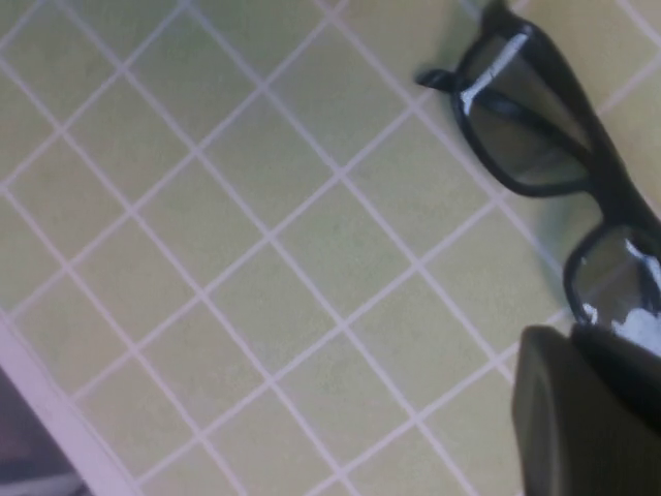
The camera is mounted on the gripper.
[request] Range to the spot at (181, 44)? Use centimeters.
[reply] Approx. 26.0 centimeters
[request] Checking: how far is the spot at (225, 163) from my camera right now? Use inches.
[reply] Approx. 10.2 inches
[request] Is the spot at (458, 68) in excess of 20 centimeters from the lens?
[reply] Yes
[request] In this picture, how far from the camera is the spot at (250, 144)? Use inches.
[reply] Approx. 10.1 inches
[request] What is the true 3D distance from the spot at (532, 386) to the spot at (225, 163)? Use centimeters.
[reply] Approx. 18.0 centimeters
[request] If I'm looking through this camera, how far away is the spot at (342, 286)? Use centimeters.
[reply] Approx. 25.5 centimeters
